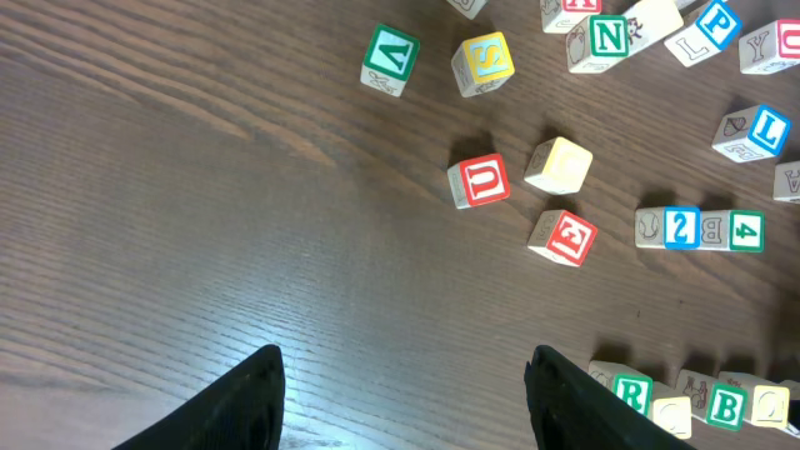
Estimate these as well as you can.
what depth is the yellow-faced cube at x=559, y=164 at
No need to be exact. About 27 centimetres
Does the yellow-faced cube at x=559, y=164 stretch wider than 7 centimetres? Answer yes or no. No
